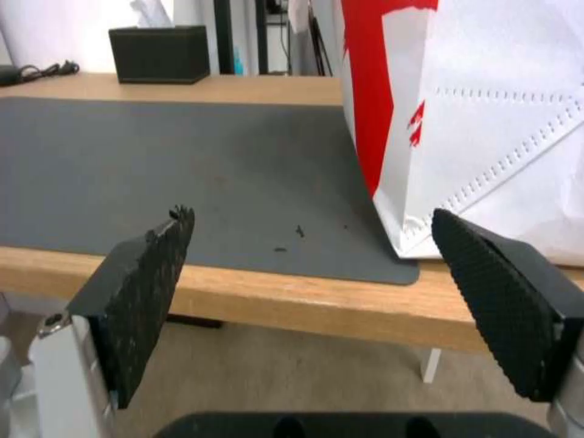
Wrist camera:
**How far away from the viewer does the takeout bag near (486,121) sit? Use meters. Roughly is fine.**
0.19 m

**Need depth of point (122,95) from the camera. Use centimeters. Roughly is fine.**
66 cm

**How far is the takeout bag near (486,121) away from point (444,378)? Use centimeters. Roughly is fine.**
105 cm

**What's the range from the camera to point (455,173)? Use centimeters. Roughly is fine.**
21 cm

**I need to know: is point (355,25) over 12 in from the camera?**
no

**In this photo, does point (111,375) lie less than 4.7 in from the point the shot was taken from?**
yes

